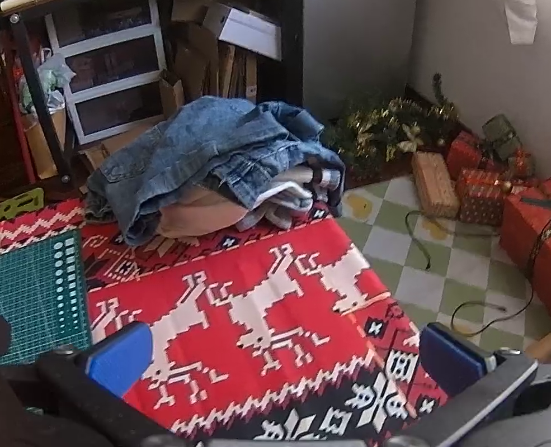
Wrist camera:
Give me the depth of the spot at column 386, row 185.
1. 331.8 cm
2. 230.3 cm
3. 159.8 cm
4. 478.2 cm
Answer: 3.
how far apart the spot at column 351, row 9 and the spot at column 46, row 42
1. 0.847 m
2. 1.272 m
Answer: 2.
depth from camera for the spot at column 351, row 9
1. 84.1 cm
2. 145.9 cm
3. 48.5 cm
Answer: 2.
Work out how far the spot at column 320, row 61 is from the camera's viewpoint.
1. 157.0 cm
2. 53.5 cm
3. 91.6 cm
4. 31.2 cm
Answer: 1.
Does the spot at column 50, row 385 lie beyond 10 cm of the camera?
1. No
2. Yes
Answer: 1.
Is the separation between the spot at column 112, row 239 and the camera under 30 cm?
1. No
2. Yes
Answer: 1.
